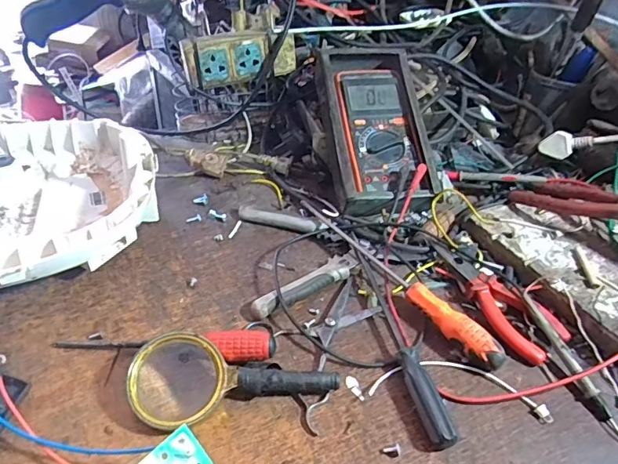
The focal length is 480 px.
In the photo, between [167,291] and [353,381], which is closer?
[353,381]

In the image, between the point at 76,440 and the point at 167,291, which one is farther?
the point at 167,291

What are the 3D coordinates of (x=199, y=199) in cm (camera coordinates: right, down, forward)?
(-12.4, -3.7, 54.9)

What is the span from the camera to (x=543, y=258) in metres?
0.468

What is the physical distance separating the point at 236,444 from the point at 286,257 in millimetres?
198

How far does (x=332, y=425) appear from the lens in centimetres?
34.7

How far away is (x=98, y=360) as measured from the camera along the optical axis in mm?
376

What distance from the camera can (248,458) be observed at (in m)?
0.324

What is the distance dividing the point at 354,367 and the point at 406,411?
2.05 inches

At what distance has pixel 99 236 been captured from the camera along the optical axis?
0.410 m

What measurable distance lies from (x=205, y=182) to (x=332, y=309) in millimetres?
249

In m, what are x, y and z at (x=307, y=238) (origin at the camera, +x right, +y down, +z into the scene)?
(-0.002, 0.007, 0.507)

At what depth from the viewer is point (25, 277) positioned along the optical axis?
1.238ft

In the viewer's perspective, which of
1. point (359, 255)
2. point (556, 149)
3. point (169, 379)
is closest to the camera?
point (169, 379)

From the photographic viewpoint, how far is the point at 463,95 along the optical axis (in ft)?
2.233

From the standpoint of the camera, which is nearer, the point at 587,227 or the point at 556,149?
the point at 587,227

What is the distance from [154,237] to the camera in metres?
0.495

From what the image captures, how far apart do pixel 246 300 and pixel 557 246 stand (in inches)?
12.28

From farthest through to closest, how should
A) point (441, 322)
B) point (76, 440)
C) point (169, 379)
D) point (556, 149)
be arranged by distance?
point (556, 149)
point (441, 322)
point (169, 379)
point (76, 440)

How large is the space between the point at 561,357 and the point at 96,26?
2467mm

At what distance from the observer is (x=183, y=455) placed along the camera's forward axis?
278 mm

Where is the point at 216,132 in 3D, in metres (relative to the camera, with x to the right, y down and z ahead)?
(-0.128, -0.137, 0.665)

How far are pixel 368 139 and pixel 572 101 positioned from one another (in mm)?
322
